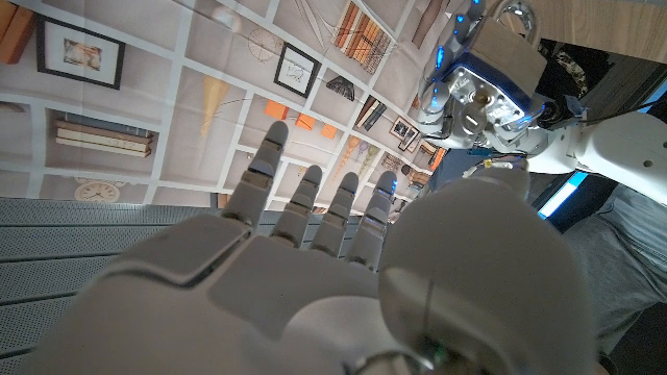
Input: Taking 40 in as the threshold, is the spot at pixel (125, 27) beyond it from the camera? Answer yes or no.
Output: no
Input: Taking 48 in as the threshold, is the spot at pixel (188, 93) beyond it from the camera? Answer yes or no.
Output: no
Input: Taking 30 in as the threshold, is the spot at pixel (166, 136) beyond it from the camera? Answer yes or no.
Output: no
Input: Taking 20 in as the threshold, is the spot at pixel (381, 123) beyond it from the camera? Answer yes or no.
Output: yes
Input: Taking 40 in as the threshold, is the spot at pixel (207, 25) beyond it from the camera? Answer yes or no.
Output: no
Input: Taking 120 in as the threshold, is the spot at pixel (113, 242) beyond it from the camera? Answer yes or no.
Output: no
